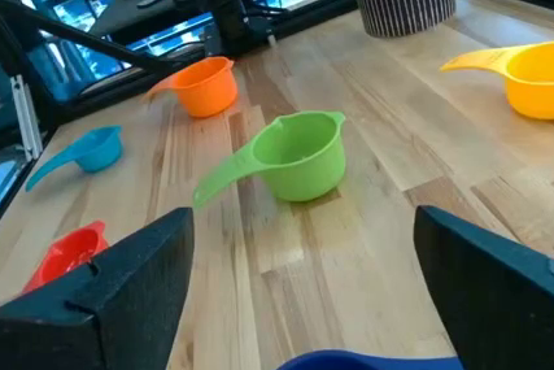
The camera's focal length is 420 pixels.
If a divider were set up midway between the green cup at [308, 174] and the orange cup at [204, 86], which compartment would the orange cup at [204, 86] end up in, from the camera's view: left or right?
Left.
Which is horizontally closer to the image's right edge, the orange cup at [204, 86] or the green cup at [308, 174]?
The green cup.
